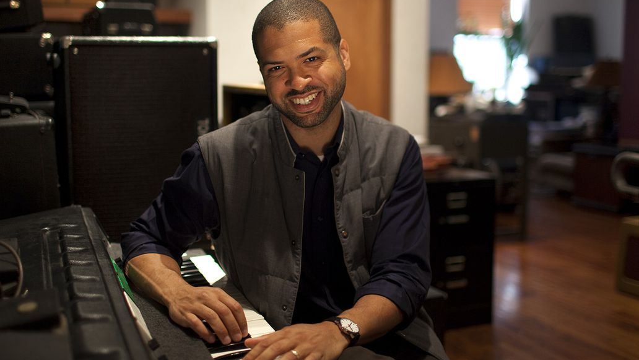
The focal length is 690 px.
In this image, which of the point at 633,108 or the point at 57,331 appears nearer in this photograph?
the point at 57,331

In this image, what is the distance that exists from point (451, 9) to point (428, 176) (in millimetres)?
7471

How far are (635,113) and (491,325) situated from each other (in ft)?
11.8

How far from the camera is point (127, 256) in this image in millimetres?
1673

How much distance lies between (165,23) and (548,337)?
2.58 m

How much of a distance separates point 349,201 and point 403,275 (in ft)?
0.76

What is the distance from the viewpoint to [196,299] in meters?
1.38

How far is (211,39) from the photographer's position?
2.33 metres

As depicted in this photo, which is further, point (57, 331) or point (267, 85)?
point (267, 85)

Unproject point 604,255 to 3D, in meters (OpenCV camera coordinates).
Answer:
(2.09, 0.56, 5.15)

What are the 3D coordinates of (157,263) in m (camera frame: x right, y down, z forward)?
(-0.38, 0.20, 1.61)

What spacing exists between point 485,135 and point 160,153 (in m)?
4.03

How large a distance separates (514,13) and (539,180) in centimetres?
434

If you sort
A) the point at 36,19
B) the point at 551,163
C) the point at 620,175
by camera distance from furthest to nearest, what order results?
the point at 551,163 > the point at 620,175 > the point at 36,19

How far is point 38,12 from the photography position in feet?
8.70

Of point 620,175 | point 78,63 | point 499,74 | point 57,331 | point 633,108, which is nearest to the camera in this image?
point 57,331

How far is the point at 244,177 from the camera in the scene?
1758 millimetres

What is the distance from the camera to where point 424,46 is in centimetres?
404

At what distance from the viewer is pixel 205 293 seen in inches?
54.9

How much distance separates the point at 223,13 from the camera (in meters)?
3.35

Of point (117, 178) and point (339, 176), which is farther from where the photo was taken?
point (117, 178)

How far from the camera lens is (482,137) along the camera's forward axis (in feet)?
19.1

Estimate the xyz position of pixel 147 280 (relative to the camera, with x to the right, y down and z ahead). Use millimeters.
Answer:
(-390, 228, 1553)
